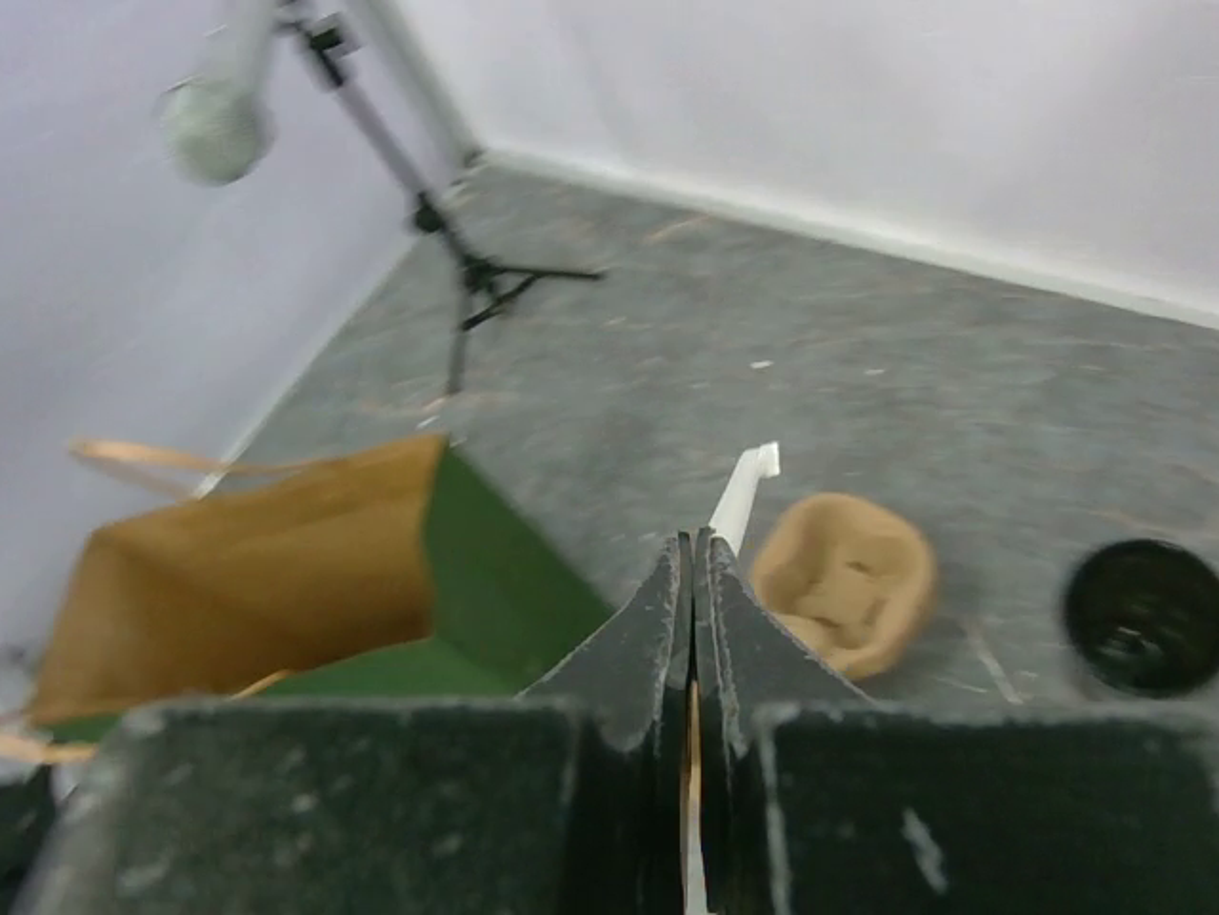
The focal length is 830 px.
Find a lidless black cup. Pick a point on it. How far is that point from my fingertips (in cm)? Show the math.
Where the fingertips would meet: at (695, 553), depth ≈ 15.0 cm
Lidless black cup: at (1149, 605), depth ≈ 45.7 cm
Forward = object depth - fingertip depth = 45.7 - 15.0 = 30.7 cm
Right of the fingertips ≈ 25.0 cm
Down from the fingertips ≈ 6.4 cm
Straight-line distance = sqrt(forward^2 + right^2 + down^2) = sqrt(30.7^2 + 25.0^2 + 6.4^2) = 40.1 cm
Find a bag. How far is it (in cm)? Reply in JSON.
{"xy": [357, 580], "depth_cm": 52.2}
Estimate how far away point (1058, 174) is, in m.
0.62
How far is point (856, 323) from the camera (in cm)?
71.8
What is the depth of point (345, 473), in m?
0.43
